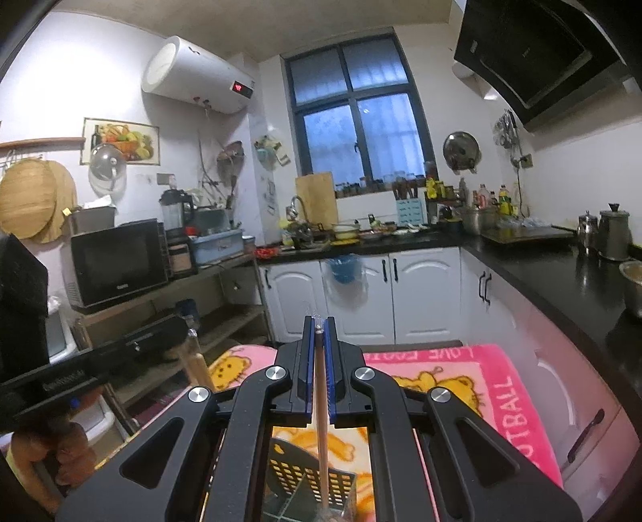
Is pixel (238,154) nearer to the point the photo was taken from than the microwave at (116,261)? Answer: No.
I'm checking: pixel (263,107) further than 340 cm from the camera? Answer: No.
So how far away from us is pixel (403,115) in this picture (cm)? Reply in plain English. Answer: Along the camera's viewing axis, pixel (403,115) is 169 cm out.
